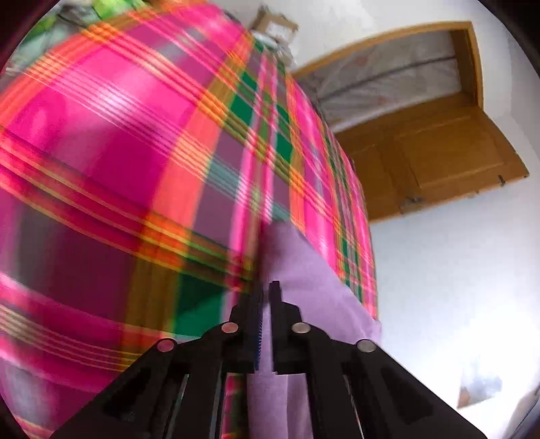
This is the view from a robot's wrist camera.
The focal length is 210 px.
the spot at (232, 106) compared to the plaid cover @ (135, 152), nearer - the plaid cover @ (135, 152)
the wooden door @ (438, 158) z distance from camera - 1002 millimetres
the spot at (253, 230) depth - 175 millimetres
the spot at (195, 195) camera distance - 135 millimetres
